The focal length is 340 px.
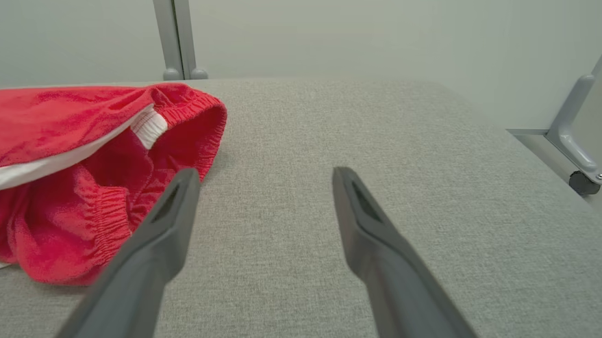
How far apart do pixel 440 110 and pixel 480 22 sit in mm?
495

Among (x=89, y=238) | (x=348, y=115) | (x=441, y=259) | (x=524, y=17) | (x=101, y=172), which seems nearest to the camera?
(x=89, y=238)

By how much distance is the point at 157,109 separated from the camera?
8.99 inches

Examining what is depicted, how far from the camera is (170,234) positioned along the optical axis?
8.0 centimetres

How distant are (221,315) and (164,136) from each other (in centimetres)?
14.1

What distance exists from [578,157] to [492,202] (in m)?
0.78

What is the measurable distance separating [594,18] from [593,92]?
0.790 ft

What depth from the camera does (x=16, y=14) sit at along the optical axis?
62.1 centimetres

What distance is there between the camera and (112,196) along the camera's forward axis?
7.85 inches

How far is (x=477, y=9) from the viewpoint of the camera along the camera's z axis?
76.6cm

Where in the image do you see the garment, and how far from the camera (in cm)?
(20, 180), 17.9 cm

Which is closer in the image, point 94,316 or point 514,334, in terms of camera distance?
point 94,316

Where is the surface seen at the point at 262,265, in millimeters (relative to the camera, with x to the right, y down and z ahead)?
(-26, 65, 231)

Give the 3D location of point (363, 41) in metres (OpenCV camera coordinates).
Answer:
(0.142, -0.292, 0.782)

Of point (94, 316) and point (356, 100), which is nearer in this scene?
point (94, 316)

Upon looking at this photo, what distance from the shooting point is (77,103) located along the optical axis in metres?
0.21

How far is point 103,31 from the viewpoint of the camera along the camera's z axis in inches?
26.78

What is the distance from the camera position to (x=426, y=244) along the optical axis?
0.26m
